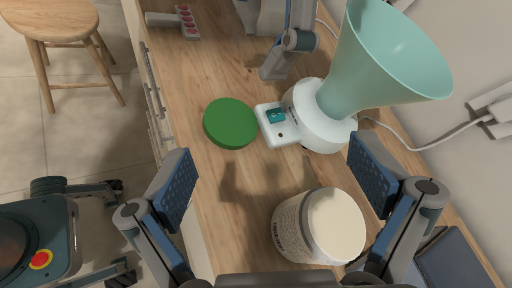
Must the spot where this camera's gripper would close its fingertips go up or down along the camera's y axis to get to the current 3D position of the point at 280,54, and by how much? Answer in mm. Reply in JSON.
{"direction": "up", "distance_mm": 76}

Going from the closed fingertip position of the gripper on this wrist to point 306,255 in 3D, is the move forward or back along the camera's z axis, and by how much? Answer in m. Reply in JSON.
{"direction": "forward", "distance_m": 0.105}

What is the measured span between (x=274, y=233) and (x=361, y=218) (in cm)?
11.0

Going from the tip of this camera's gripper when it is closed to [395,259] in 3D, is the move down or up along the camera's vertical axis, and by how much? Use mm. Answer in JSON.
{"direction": "down", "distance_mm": 31}

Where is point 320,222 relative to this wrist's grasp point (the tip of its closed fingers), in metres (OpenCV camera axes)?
(0.062, 0.079, 0.099)

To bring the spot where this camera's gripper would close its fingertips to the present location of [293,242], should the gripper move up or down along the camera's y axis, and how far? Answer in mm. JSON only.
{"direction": "down", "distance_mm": 108}

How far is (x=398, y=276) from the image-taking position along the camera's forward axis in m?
0.07

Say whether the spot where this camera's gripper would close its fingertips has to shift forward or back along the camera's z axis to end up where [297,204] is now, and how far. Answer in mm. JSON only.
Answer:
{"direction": "forward", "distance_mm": 119}

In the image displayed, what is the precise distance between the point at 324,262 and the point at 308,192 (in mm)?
75

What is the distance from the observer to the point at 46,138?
1.02m

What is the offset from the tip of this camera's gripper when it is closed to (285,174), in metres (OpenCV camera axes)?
(0.040, 0.043, 0.213)

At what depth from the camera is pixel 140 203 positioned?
96mm

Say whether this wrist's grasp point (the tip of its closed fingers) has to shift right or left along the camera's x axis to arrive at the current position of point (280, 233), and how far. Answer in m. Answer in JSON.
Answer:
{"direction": "right", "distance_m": 0.023}

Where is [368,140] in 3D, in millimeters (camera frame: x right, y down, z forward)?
(59, -2, 114)

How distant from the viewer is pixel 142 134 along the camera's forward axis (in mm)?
1197

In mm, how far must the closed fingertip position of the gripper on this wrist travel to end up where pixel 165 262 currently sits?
81

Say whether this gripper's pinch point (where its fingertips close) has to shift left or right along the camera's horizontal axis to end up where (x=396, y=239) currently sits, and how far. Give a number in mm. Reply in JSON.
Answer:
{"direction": "right", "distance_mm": 37}

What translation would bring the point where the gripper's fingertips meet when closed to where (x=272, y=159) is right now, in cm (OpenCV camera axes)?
(1.9, 1.9, 21.6)

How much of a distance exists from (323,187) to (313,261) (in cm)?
8.5

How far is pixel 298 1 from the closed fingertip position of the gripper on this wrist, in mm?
106
